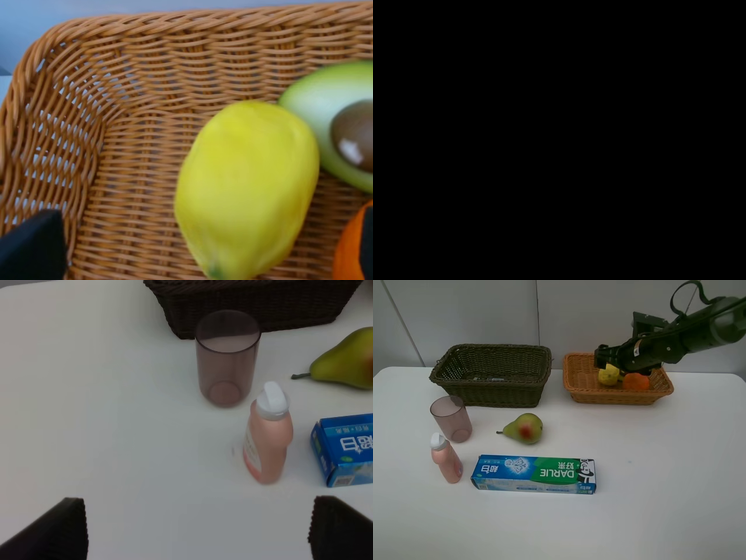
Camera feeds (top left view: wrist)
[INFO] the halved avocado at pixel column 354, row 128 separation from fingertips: 8.6 cm
